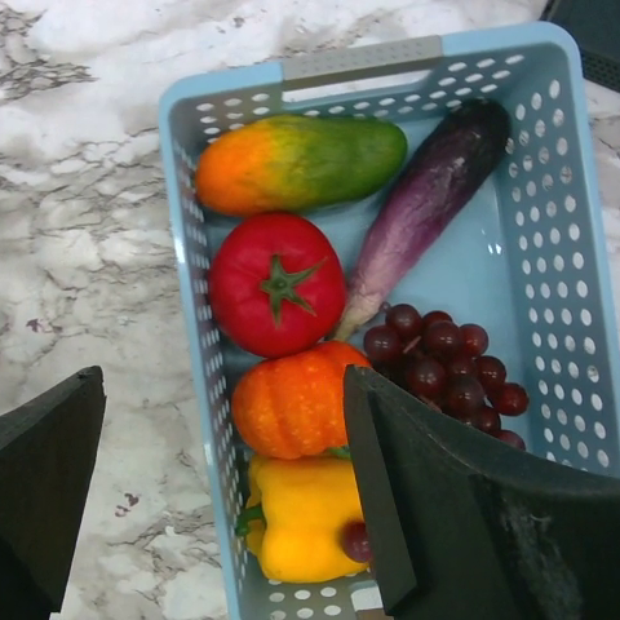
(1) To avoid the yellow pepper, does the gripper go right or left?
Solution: left
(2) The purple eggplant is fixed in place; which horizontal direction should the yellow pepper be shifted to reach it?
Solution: right
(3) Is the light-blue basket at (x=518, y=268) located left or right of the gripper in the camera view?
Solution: right
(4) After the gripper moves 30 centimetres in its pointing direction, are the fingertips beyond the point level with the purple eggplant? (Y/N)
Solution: Y
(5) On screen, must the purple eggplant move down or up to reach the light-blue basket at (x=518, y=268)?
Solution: down
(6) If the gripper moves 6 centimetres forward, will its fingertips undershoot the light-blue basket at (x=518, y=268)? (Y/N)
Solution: Y
